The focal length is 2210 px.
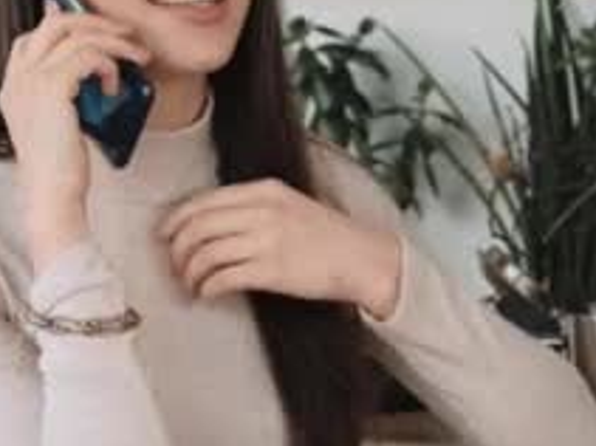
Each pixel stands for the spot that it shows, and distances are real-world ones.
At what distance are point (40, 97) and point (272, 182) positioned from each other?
0.19 meters

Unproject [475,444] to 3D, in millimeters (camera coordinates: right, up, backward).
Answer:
(144, -179, -1782)

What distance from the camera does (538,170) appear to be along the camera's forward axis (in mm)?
2110

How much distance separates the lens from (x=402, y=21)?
2467 millimetres

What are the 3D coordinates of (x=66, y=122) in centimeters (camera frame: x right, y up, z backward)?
(-16, 7, -157)

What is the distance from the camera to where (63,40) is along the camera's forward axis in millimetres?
1594

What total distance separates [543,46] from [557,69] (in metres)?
0.03

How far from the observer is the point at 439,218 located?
97.8 inches

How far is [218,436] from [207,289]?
117 millimetres

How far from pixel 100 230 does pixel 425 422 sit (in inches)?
20.7

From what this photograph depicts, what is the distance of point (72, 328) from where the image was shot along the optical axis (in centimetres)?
149

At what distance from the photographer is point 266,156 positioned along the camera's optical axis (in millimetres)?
1841

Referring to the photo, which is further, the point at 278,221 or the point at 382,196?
the point at 382,196

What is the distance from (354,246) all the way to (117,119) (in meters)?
0.21

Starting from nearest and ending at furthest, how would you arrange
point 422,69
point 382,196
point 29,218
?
point 29,218 < point 382,196 < point 422,69

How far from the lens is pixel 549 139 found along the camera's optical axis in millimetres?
2101

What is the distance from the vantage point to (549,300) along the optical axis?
2.05m

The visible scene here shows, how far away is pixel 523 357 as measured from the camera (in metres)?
1.75

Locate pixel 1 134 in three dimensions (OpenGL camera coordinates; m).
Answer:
(-0.24, 0.07, -1.77)

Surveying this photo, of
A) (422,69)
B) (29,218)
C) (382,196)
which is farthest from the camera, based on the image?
(422,69)

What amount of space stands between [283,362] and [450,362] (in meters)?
0.13

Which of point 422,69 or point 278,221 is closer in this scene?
point 278,221

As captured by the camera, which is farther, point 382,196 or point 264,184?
point 382,196
